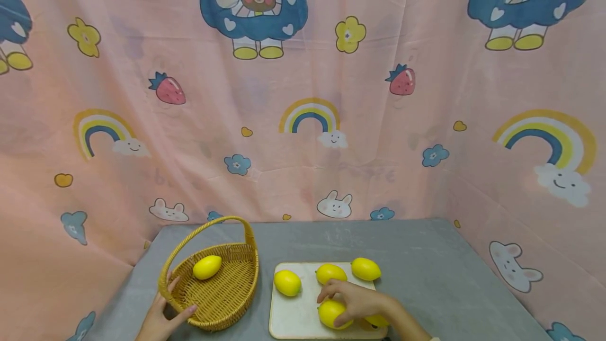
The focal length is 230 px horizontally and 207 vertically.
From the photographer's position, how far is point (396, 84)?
611 millimetres

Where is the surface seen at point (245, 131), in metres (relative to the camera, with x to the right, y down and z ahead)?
(-0.141, -0.123, 0.655)

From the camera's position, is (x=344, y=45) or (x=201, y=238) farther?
(x=201, y=238)

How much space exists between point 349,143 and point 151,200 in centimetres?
66.8

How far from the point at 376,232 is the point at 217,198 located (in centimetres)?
53.8

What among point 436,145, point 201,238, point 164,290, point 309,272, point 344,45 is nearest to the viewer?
point 164,290

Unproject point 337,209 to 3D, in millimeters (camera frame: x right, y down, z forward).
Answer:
(150, 149, 797)

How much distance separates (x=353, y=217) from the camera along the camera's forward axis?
80.9cm

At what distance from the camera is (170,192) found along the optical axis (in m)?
0.734

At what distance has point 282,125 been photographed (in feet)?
2.188

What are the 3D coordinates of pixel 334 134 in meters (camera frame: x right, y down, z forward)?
(0.119, -0.119, 0.679)

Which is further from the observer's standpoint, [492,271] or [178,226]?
[178,226]

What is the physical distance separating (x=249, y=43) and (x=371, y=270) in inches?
27.30

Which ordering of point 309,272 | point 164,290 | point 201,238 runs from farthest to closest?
point 201,238, point 309,272, point 164,290

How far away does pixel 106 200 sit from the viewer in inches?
22.07

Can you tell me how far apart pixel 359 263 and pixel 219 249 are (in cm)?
38.8

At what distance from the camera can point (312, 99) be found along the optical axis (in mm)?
635

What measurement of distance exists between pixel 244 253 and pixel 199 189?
0.261 meters

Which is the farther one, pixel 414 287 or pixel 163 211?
pixel 163 211

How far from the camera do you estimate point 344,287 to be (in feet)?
1.534

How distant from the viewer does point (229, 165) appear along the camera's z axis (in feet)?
2.299

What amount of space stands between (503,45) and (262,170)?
0.678 meters

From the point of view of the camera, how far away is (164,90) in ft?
1.896
